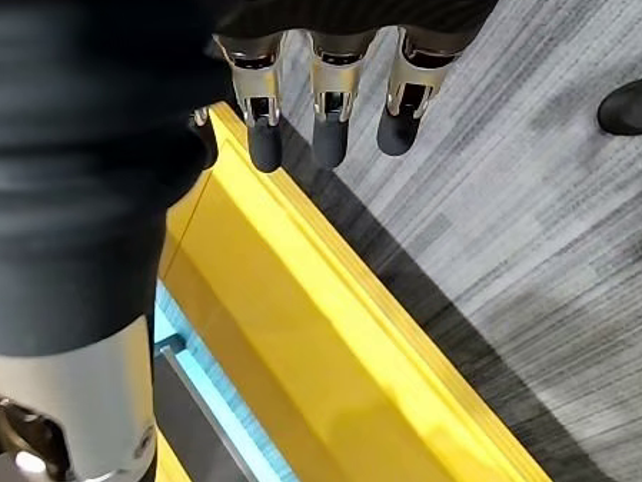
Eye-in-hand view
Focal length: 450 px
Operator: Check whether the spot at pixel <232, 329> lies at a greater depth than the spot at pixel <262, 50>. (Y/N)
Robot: Y
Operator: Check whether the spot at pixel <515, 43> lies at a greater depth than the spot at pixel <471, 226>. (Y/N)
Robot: N
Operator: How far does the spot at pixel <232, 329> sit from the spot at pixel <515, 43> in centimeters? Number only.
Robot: 62.7
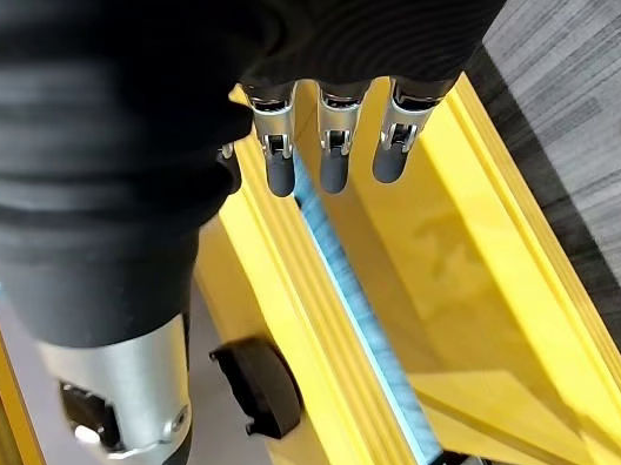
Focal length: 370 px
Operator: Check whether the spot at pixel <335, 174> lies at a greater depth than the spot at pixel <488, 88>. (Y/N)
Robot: N
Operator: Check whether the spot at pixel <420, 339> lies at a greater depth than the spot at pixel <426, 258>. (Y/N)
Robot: Y
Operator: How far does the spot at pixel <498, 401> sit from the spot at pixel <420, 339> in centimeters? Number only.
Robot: 17.0
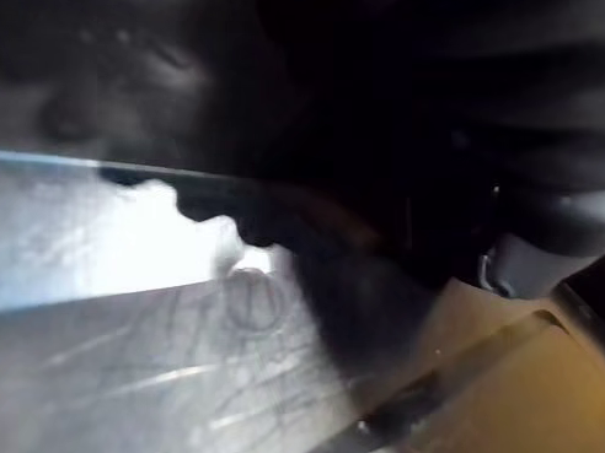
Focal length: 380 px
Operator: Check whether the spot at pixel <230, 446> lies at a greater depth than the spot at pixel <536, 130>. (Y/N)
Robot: Y
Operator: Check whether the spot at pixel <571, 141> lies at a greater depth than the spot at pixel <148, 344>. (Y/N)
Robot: N
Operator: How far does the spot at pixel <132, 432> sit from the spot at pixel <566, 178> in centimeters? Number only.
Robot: 10.5
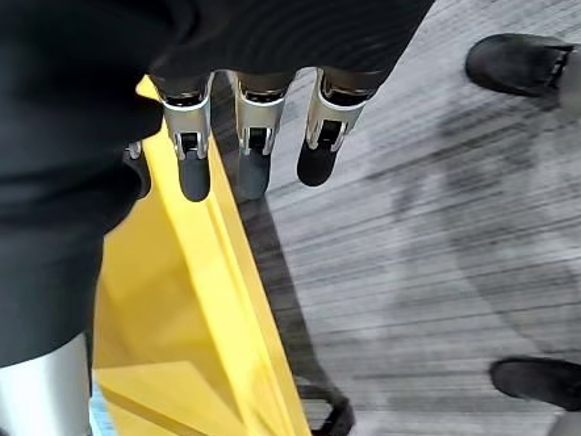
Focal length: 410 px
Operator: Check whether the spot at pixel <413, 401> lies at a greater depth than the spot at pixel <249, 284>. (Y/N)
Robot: Y
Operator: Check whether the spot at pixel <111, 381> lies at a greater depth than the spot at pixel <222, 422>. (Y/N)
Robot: Y
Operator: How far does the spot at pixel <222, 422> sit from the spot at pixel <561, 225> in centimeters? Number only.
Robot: 53.2
